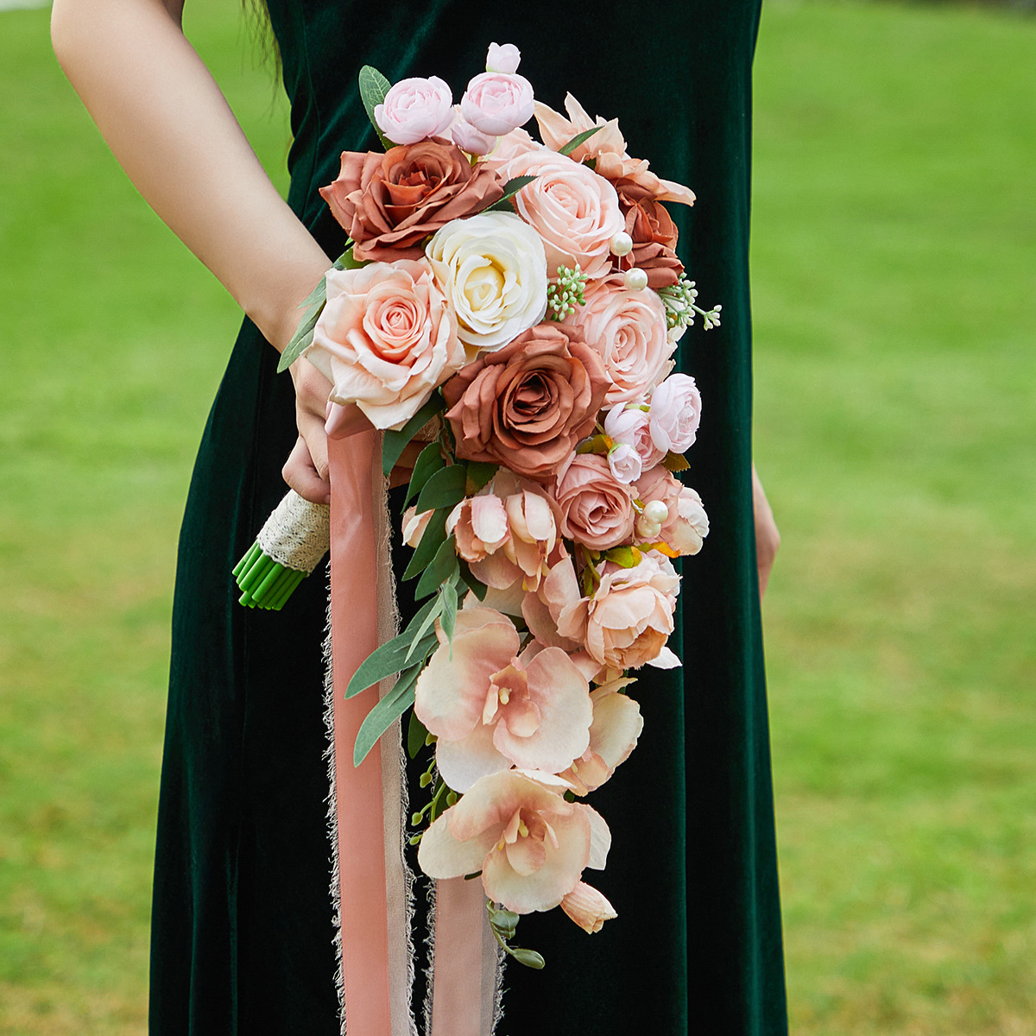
> please estimate depth for the white lace stem wrap
[mm] Number only.
1118
> Figure out the length of the cascading bouquet at <508, 460>. [mm] Number only.
488
> open gripper how much for the cream white rose at <490, 276>? [mm] Number only.
69
> Estimate the actual length of the terracotta rose at <407, 195>. [mm] Number only.
90
